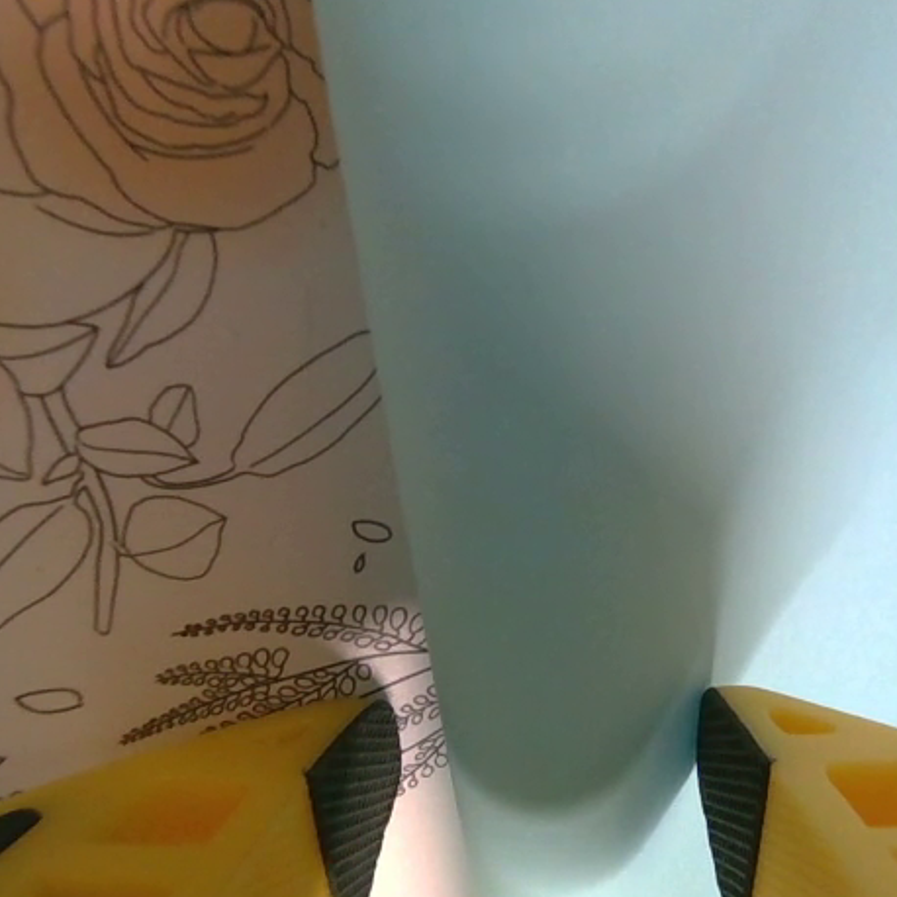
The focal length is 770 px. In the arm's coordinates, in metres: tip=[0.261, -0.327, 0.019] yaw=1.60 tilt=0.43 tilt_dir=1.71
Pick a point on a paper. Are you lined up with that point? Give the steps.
Paper: at (149, 533)
Spot straight below the gripper: (529, 706)
Error right in the picture: about -0.038 m
Error up in the picture: about 0.033 m
Picture right, in the arm's axes = (cos(yaw), sin(yaw)) = (cos(1.60), sin(1.60)) = (-0.029, 1.000)
Picture up, in the arm's axes = (-sin(yaw), cos(yaw)) = (-1.000, -0.029)
Move = error right * picture right + error up * picture up = -0.038 * (-0.029, 1.000) + 0.033 * (-1.000, -0.029) = (-0.032, -0.039) m
Goal = tip + move = (0.261, -0.327) + (-0.032, -0.039) = (0.229, -0.366) m
Distance to move = sqrt((-0.032)^2 + (-0.039)^2) = 0.050 m
Lined up (within 0.02 m)? 0.050 >= 0.02, so no
